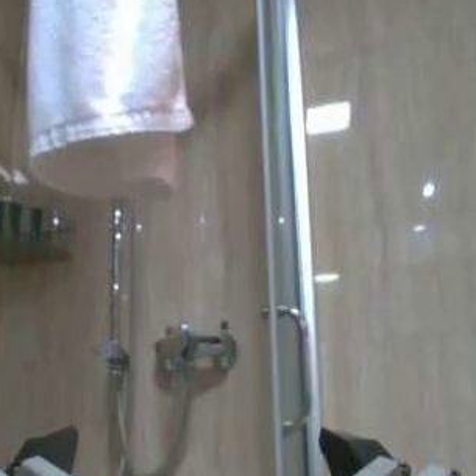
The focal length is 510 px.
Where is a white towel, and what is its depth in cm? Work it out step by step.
Position in the image: (108, 111)
Edges: (28, 44), (180, 44)
Size in the image = 180 − 28 = 152 px
Real size ≈ 15.8 cm
Distance from the camera = focal length × real size / size in the image = 510 × 15.8 / 152 = 53.0 cm
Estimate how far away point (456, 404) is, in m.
1.101
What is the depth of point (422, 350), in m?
1.141
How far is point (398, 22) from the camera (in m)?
1.306
